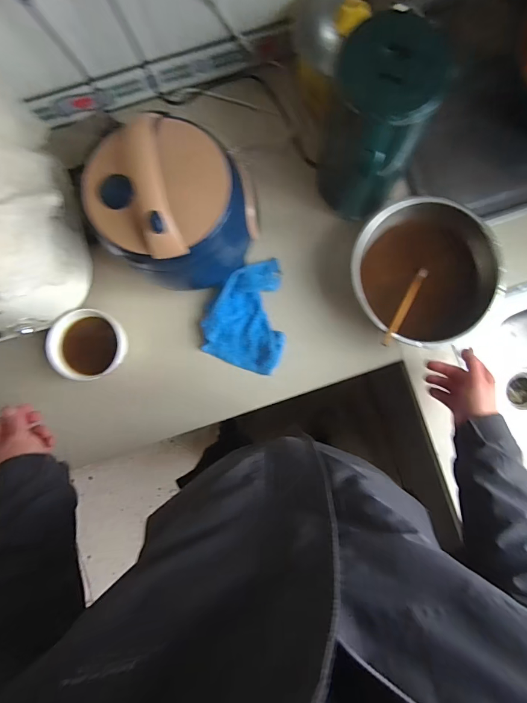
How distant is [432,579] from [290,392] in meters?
0.44

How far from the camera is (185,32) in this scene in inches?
21.67

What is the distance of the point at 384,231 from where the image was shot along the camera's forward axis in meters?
0.57

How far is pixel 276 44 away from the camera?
0.65 metres

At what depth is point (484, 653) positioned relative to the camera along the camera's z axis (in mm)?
190

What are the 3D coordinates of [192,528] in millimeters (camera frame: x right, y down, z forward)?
(-53, 141, 316)

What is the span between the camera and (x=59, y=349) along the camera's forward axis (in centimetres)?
62.0

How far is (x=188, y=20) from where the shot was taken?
543 millimetres

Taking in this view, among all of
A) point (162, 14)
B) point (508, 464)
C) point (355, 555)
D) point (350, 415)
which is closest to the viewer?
point (355, 555)

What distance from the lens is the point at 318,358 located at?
0.65 meters

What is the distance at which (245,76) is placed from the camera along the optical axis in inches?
25.20

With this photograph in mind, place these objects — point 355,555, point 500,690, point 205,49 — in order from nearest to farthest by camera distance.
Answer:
point 500,690, point 355,555, point 205,49

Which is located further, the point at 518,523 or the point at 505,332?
the point at 505,332

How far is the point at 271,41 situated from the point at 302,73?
110 mm

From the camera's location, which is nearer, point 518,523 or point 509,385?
point 518,523

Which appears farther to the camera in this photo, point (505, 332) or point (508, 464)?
point (505, 332)

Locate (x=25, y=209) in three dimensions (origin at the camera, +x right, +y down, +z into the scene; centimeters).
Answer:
(-28.0, -17.4, 48.2)

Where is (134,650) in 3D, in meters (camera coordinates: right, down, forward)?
(-0.066, 0.159, 0.216)

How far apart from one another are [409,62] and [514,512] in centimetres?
50.6

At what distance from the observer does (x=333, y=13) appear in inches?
20.77

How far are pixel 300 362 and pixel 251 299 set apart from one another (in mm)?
139

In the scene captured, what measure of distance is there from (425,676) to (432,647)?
0.045 feet

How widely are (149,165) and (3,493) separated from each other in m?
0.42
